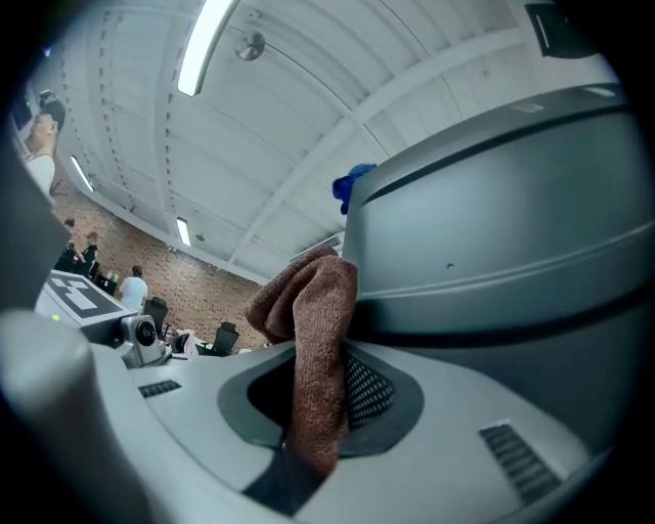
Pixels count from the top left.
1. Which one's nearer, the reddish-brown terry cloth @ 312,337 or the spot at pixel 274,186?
reddish-brown terry cloth @ 312,337
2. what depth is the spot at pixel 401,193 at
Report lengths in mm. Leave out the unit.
135
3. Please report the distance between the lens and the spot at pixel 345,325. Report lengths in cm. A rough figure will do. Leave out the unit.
9
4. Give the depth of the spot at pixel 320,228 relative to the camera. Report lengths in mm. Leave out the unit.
2330
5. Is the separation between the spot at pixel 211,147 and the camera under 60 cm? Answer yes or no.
No
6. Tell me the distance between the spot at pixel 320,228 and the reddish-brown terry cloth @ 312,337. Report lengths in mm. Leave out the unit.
2310
